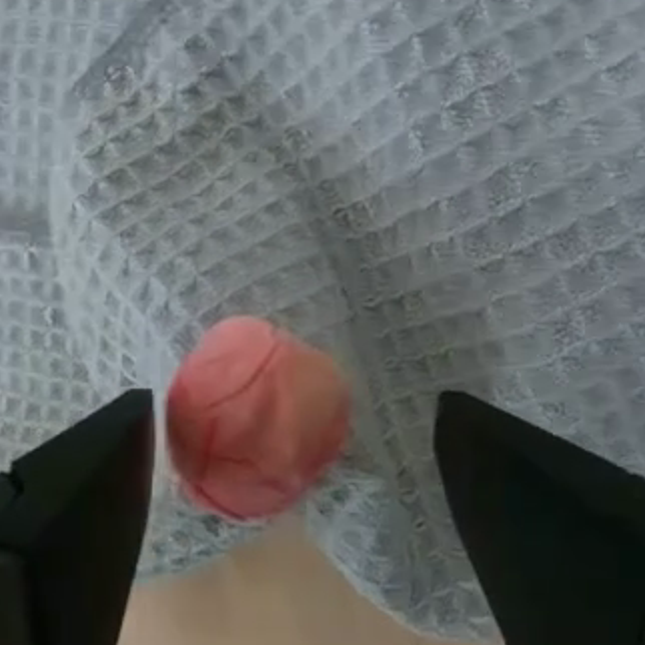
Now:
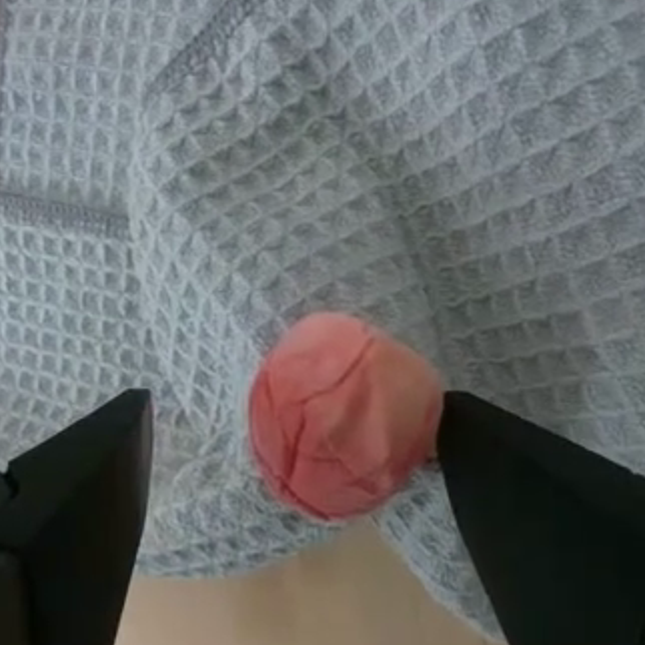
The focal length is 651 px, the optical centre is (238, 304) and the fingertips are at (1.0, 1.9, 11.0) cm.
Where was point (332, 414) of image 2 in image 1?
[241, 417]
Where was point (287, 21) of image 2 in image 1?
[201, 29]
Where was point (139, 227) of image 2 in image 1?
[61, 234]
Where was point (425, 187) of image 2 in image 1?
[340, 190]
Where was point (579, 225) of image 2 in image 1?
[479, 225]
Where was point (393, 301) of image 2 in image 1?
[309, 303]
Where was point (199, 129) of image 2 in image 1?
[117, 136]
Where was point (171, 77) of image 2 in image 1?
[89, 84]
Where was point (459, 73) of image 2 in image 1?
[365, 80]
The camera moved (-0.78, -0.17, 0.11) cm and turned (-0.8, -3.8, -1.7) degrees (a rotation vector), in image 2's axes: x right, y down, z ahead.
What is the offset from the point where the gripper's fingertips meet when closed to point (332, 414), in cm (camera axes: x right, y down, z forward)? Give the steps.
Same point in image 1: (241, 417)
Lens distortion: small
Corrected for the turn = (241, 417) rotated by (0.8, 3.8, 1.7) degrees = (281, 409)
Disparity in x = 281 − 332 = -51 px
Pixels from centre = 281 − 238 = 43 px
Depth = (focal length × move right − pixels from centre × move ahead) ÷ disparity = (651 × (-0.78) − 43 × 0.11) ÷ (-51) = (-507.78 − 4.73) ÷ (-51) = -512.51 ÷ (-51) = 10.0 cm
Right of the camera = (x − centre x) × depth ÷ focal length = (332 − 238) × 10.0 ÷ 651 = 1.4 cm
Down from the camera = (y − centre y) × depth ÷ focal length = (414 − 304) × 10.0 ÷ 651 = 1.7 cm
Offset = (right, down, depth) − fingertips = (1.4, 1.7, 10.0) − (1.0, 1.9, 11.0) = (0.4, -0.2, -1.0) cm
Between the fingers? yes
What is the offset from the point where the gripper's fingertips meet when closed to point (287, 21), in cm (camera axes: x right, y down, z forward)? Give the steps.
Same point in image 1: (201, 29)
Lens distortion: small
Corrected for the turn = (201, 29) rotated by (0.8, 3.8, 1.7) degrees = (252, 18)
Disparity in x = 252 − 287 = -35 px
Pixels from centre = 252 − 238 = 14 px
Depth = (focal length × move right − pixels from centre × move ahead) ÷ disparity = (651 × (-0.78) − 14 × 0.11) ÷ (-35) = (-507.78 − 1.54) ÷ (-35) = -509.32 ÷ (-35) = 14.6 cm
Right of the camera = (x − centre x) × depth ÷ focal length = (287 − 238) × 14.6 ÷ 651 = 1.1 cm
Down from the camera = (y − centre y) × depth ÷ focal length = (21 − 304) × 14.6 ÷ 651 = -6.3 cm
Offset = (right, down, depth) − fingertips = (1.1, -6.3, 14.6) − (1.0, 1.9, 11.0) = (0.1, -8.2, 3.6) cm
Between the fingers? no
